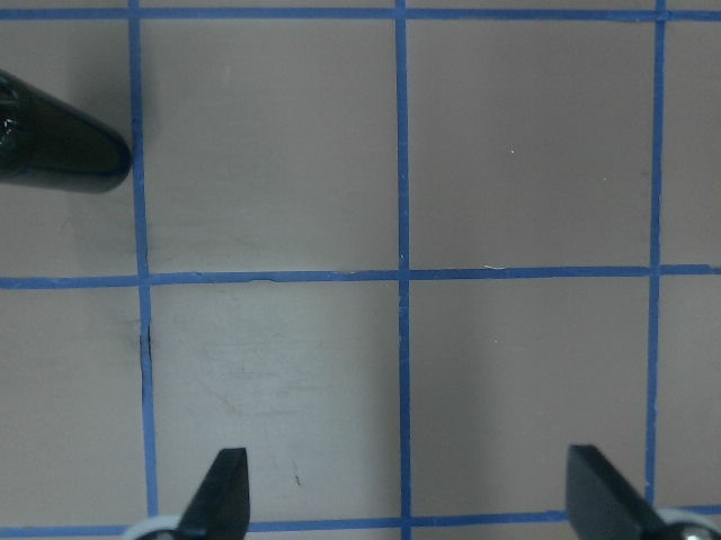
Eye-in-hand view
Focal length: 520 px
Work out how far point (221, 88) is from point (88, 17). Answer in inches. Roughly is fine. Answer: 5 inches.
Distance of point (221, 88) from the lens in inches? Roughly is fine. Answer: 19 inches.
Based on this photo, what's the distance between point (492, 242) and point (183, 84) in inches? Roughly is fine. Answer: 13 inches.
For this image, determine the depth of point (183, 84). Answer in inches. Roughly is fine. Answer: 19 inches.
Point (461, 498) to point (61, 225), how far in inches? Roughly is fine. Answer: 18 inches.
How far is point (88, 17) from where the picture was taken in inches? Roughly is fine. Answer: 18 inches.
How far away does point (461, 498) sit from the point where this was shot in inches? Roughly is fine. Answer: 20 inches.
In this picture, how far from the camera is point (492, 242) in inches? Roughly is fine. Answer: 19 inches.
